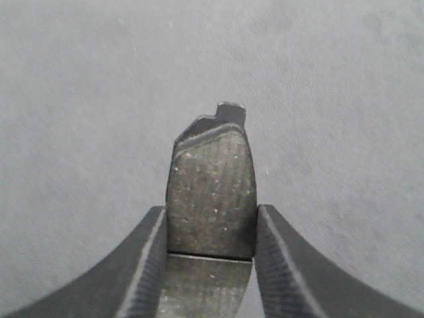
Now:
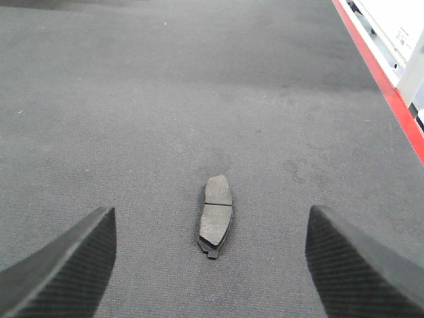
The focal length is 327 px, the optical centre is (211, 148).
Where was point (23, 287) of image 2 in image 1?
on the gripper
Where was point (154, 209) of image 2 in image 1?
[199, 69]
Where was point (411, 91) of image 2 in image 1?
out of view
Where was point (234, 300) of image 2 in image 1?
[290, 172]
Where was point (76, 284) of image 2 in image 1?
on the gripper
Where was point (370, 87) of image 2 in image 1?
out of view
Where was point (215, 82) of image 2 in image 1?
out of view
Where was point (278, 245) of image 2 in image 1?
[346, 116]
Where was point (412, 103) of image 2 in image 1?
out of view
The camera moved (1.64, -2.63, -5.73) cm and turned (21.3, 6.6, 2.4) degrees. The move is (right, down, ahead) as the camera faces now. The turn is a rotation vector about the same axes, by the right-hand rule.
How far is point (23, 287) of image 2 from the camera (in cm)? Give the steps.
In image 1: it moves with the camera, so can't triangulate
Depth ≈ 6.6 cm
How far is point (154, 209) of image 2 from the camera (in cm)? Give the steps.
In image 1: (199, 69)
Lens distortion: small
With the camera's turn undone = (199, 69) rotated by (-21.3, -6.6, -2.4) degrees = (160, 194)
Disparity in y = 194 - 209 = -15 px
Pixels from centre = 194 - 148 = 46 px
Depth = (focal length × move down - pixels from centre × move ahead) / disparity = (327 × (-2.63) - 46 × (-5.73)) / (-15) = (-860.01 - (-263.58)) / (-15) = -596.43 / (-15) = 39.8 cm
